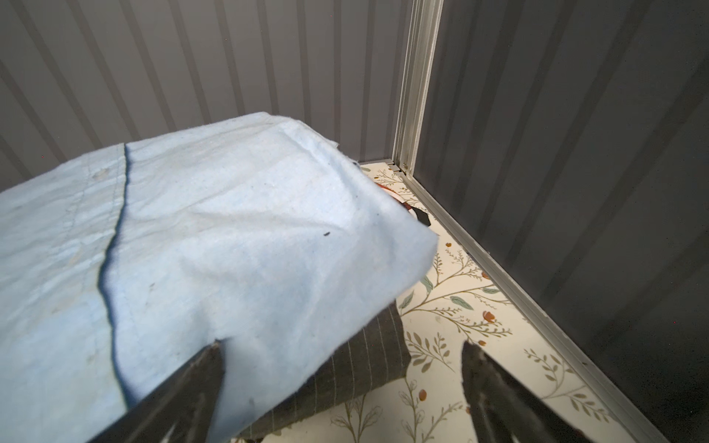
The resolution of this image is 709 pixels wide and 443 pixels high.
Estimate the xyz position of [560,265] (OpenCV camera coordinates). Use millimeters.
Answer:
(248, 52, 283)

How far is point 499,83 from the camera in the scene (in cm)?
32.1

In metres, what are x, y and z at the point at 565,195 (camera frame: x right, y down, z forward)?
(0.238, -0.021, 0.266)

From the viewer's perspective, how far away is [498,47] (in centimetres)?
31.5

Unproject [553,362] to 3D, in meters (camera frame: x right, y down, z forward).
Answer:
(0.185, 0.119, 0.218)

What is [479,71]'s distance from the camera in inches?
13.71

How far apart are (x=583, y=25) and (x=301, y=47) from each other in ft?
1.14

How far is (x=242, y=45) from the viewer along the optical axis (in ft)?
1.23

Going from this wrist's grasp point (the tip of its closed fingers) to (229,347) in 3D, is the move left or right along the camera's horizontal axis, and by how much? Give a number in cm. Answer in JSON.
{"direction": "left", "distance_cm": 4.3}

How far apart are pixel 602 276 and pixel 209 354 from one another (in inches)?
13.46

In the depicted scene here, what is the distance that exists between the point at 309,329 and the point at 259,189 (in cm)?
8.1

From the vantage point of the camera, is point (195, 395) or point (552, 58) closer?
point (195, 395)

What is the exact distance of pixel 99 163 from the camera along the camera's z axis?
195 mm

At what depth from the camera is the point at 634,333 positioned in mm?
228

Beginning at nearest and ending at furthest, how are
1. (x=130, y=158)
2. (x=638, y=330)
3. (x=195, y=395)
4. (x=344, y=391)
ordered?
(x=195, y=395)
(x=344, y=391)
(x=130, y=158)
(x=638, y=330)

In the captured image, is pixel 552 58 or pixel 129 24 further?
pixel 129 24

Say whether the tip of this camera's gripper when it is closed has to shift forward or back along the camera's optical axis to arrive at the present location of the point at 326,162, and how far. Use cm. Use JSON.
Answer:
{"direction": "forward", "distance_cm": 5.7}

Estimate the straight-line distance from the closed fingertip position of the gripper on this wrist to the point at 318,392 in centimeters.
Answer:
5.9

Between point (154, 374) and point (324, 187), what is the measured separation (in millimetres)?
100

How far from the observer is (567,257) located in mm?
275

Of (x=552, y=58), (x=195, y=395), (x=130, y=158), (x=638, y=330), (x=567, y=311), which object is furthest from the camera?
(x=567, y=311)

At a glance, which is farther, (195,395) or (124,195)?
(124,195)

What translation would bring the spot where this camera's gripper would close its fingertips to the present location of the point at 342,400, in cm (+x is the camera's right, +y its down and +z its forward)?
(-0.2, 5.4, 5.6)

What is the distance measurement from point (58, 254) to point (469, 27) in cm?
48.0

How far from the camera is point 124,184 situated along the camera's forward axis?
168mm

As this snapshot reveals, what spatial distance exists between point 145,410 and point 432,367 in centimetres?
20.9

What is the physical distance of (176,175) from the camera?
0.543 feet
